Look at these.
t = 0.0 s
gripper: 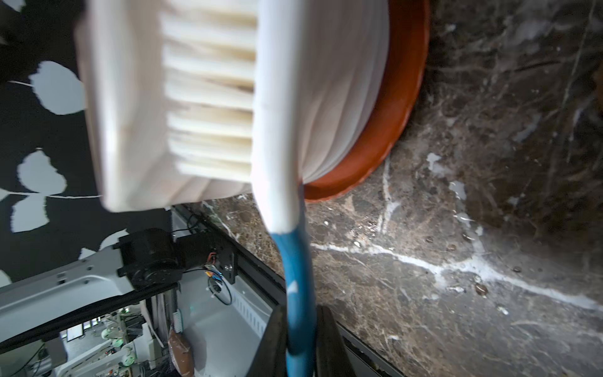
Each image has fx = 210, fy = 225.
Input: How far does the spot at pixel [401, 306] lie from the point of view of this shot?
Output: Roughly 18.1 centimeters.
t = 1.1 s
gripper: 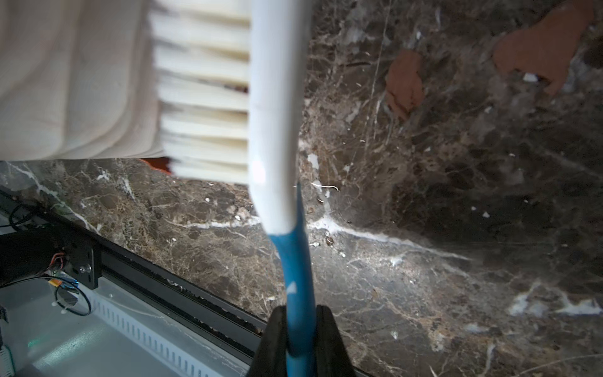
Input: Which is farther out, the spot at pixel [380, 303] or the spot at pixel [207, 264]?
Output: The spot at pixel [207, 264].
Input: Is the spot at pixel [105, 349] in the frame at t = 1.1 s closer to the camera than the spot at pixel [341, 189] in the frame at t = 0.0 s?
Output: No.
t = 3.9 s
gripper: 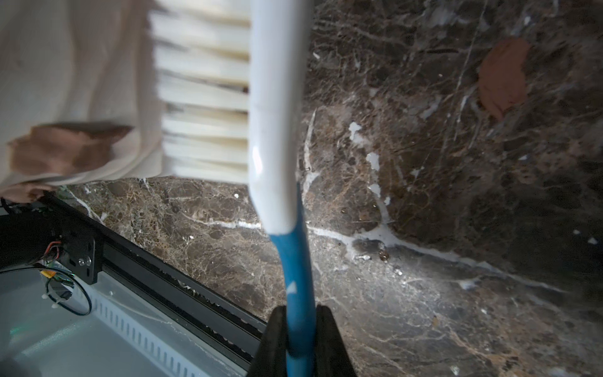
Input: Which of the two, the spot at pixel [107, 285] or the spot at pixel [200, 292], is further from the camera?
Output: The spot at pixel [107, 285].
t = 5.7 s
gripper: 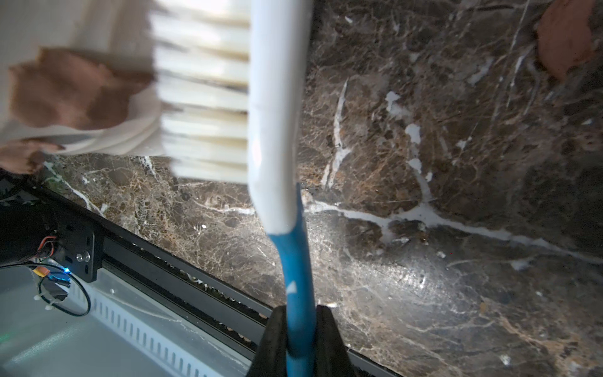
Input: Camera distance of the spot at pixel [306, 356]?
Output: Roughly 7.3 centimeters.
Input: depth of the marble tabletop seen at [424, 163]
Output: Roughly 13.6 centimeters.
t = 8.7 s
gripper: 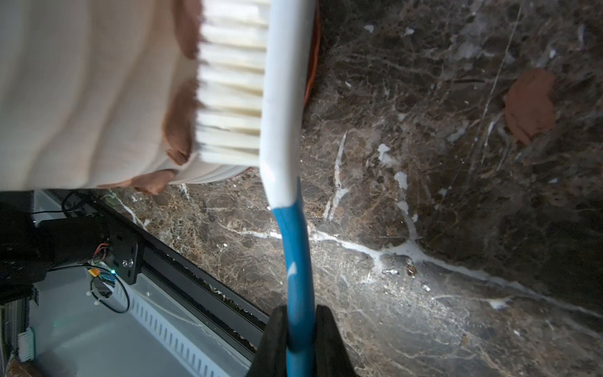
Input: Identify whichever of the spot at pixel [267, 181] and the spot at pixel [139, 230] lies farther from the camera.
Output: The spot at pixel [139, 230].
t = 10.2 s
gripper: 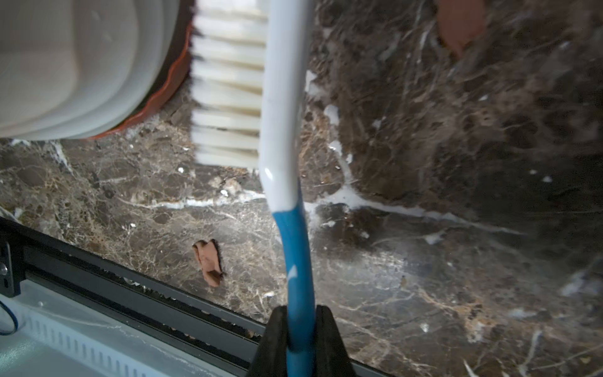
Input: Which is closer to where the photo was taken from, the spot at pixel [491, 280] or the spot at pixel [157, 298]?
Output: The spot at pixel [491, 280].
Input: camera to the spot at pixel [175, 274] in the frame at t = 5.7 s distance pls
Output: Roughly 22.2 centimeters.
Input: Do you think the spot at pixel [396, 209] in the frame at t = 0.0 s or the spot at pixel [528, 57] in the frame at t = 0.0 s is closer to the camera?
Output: The spot at pixel [528, 57] in the frame at t = 0.0 s.
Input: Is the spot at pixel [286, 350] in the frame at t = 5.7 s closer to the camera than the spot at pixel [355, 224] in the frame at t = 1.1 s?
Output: Yes.
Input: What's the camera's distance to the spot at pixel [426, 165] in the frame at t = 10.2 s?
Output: Roughly 12.6 centimeters.
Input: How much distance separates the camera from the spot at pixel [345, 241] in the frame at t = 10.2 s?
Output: Roughly 14.5 centimeters.
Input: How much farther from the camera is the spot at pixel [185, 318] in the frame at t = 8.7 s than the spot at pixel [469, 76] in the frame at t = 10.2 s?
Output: 14.8 centimeters.
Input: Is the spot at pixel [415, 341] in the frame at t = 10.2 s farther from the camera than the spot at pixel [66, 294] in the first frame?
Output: No.
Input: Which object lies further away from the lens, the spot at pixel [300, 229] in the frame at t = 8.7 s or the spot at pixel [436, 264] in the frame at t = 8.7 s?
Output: The spot at pixel [436, 264] in the frame at t = 8.7 s.
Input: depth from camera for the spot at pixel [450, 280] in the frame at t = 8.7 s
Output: Roughly 15.0 centimeters.
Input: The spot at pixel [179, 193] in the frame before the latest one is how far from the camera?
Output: Roughly 26.2 centimeters.
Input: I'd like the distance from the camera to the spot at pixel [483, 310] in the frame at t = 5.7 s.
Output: Roughly 13.5 centimeters.
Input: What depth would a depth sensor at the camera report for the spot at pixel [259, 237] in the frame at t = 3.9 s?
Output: Roughly 18.8 centimeters.
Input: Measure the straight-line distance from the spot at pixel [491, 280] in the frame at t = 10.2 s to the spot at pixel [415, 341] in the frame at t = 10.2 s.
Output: Roughly 6.1 centimeters.
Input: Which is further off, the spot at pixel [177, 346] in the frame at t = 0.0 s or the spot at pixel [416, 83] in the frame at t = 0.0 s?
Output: The spot at pixel [177, 346] in the frame at t = 0.0 s.
